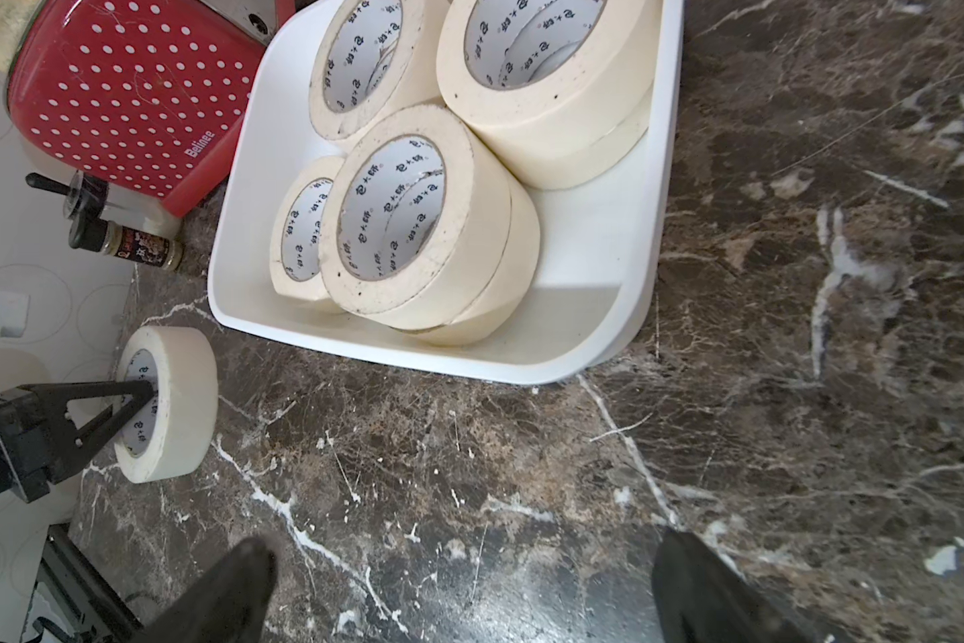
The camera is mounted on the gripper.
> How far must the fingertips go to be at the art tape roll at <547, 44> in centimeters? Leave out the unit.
29.0
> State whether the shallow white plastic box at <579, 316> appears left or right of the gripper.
right
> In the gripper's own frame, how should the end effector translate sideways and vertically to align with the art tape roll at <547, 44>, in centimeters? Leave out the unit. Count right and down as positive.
(4.9, -9.6)
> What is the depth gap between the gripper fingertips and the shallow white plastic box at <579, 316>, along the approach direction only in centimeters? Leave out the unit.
16.2
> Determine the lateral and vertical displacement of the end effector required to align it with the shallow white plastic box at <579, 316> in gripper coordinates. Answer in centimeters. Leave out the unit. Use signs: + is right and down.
(6.1, 3.3)
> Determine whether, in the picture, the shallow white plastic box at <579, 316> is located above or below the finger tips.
above
